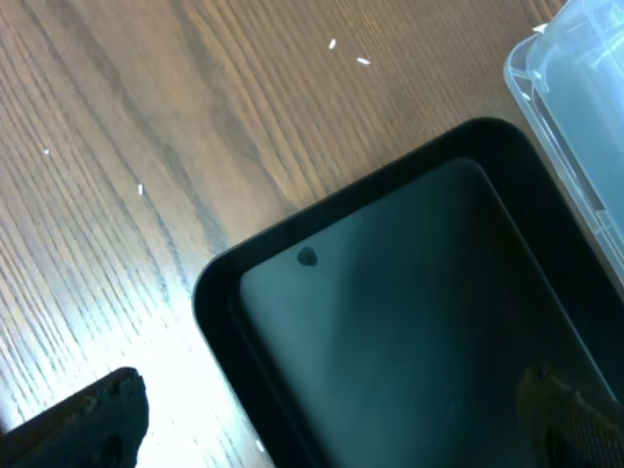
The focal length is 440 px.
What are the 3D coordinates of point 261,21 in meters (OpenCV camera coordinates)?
(-0.031, -0.130, 0.269)

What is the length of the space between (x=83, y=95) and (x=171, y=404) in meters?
0.186

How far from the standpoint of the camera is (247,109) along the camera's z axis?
264 millimetres

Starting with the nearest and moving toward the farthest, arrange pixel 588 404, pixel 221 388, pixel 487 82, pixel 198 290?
pixel 588 404, pixel 198 290, pixel 221 388, pixel 487 82

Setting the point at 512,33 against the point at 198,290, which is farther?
the point at 512,33

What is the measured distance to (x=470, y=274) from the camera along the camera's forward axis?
0.254 m

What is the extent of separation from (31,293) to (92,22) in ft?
0.534

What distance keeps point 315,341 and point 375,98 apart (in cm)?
14.8

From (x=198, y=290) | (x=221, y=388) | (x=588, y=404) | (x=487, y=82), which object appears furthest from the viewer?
(x=487, y=82)

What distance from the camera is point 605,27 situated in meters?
0.268

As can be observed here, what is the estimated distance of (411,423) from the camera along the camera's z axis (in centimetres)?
24.5

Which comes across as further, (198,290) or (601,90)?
(601,90)

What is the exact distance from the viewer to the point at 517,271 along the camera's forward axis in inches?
10.01

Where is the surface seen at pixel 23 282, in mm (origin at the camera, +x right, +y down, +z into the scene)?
(-161, 27, 252)

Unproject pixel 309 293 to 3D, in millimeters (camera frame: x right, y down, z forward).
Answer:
(-1, 34, 251)

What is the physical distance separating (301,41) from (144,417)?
0.233 m

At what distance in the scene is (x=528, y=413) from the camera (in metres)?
0.087

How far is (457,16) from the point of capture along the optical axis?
0.894 feet

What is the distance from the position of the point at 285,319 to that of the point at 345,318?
0.111 ft

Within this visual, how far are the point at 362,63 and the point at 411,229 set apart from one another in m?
0.106

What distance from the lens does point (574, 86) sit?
0.264 m

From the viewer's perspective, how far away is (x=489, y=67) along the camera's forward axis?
0.885 feet
